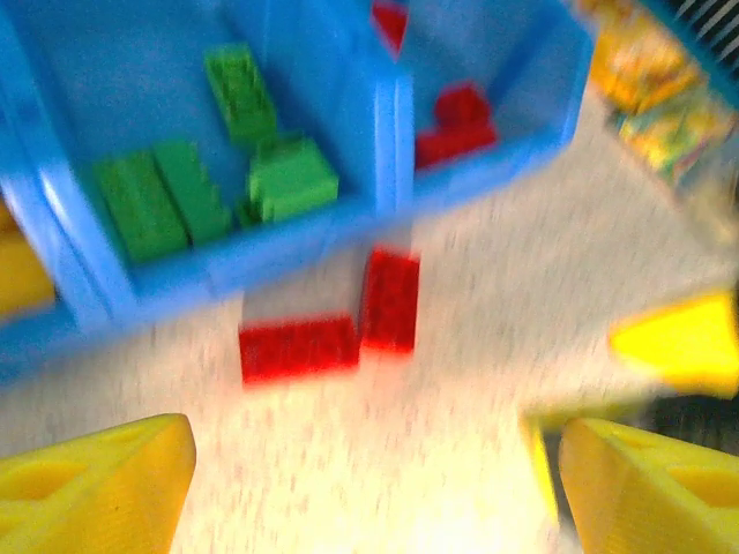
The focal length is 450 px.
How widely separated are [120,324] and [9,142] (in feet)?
0.287

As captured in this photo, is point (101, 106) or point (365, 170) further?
point (101, 106)

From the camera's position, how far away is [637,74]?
0.435 metres

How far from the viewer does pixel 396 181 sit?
24.6cm

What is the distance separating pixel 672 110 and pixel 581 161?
0.112 metres

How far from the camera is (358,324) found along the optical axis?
0.279 metres

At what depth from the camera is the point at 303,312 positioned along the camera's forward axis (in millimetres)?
277

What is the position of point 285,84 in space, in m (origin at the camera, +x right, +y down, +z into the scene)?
(-0.055, -0.126, 0.294)

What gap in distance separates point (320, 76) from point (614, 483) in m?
0.238

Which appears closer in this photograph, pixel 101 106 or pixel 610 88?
pixel 101 106

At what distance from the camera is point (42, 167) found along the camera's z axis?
0.157m

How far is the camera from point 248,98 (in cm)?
30.0

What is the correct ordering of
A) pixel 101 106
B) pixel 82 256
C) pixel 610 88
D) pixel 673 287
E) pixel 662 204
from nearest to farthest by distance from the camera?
pixel 82 256, pixel 101 106, pixel 673 287, pixel 662 204, pixel 610 88

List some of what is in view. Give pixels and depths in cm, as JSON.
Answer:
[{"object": "table", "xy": [462, 450], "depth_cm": 26.7}, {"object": "blue tray", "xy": [173, 277], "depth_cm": 20.9}]

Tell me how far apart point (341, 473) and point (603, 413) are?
0.498 feet

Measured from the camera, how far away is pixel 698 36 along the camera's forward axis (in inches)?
20.91

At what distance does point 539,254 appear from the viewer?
0.339m

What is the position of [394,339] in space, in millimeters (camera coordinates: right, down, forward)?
(14, 37, 260)
